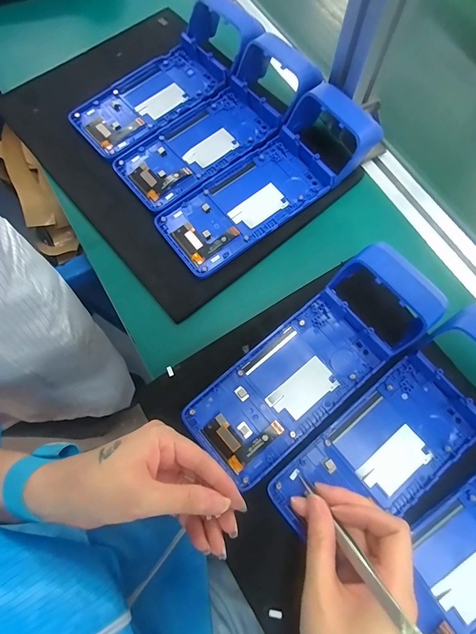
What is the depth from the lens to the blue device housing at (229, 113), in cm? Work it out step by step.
Edges: (137, 197), (301, 54)
Actual span across the line of sight ~ 21.8 cm
Span in the image = sqrt((301 - 137)**2 + (197 - 54)**2) = 218 px
Focal length ~ 350 px
Distance from the camera = focal length * actual span / span in the image = 350 * 21.8 / 218 = 35.0 cm
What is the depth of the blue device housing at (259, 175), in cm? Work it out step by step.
Edges: (180, 255), (360, 106)
Actual span across the line of sight ~ 22.3 cm
Span in the image = sqrt((360 - 180)**2 + (255 - 106)**2) = 234 px
Distance from the camera = focal length * actual span / span in the image = 350 * 22.3 / 234 = 33.4 cm
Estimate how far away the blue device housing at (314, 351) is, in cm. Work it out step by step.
Edges: (208, 453), (416, 267)
Actual span across the line of sight ~ 22.2 cm
Span in the image = sqrt((416 - 208)**2 + (453 - 267)**2) = 279 px
Distance from the camera = focal length * actual span / span in the image = 350 * 22.2 / 279 = 27.8 cm
